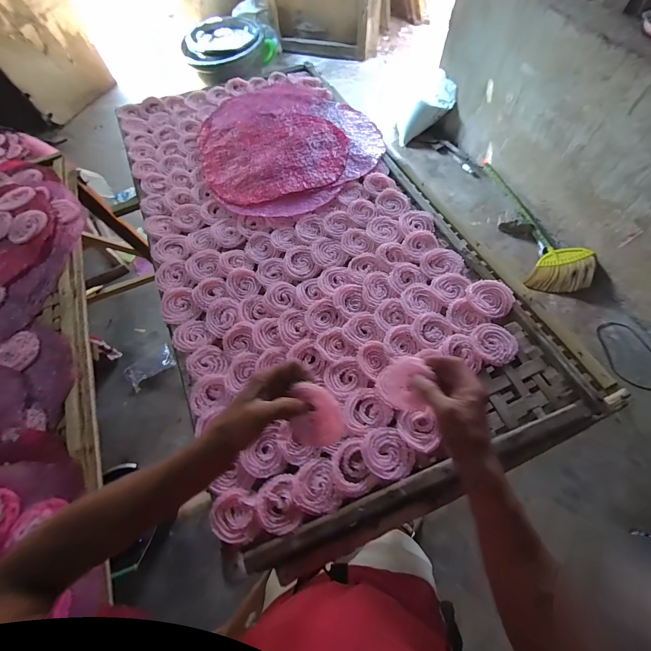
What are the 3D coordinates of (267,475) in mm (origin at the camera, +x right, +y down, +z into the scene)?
(-90, 235, 478)

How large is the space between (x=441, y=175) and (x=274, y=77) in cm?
135.3

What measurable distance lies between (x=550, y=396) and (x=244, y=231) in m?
0.655

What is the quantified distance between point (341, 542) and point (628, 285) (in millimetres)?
1707

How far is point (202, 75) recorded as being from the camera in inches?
85.72

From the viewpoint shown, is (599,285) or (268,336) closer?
(268,336)

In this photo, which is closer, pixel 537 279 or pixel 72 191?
pixel 72 191

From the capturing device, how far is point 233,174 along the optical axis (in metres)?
0.741

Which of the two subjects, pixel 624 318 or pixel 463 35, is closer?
pixel 624 318

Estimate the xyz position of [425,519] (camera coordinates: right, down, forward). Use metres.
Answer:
(0.385, 0.746, 1.174)

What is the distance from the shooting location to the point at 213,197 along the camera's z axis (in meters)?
0.720

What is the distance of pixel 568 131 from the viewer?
4.467 ft

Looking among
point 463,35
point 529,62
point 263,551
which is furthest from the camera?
point 463,35

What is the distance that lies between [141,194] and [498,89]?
5.996ft

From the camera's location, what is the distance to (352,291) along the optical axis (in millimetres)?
601

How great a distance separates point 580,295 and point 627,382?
43.1 cm

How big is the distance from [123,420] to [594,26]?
2.649 metres

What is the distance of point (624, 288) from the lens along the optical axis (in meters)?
1.388

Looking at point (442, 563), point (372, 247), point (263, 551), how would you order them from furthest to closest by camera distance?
1. point (442, 563)
2. point (372, 247)
3. point (263, 551)

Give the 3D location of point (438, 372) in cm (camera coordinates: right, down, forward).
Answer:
(15.2, 6.3, 41.0)

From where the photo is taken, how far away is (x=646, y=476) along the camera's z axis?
117.5 centimetres

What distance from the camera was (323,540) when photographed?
44.4cm

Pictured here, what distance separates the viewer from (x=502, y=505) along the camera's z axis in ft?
1.087
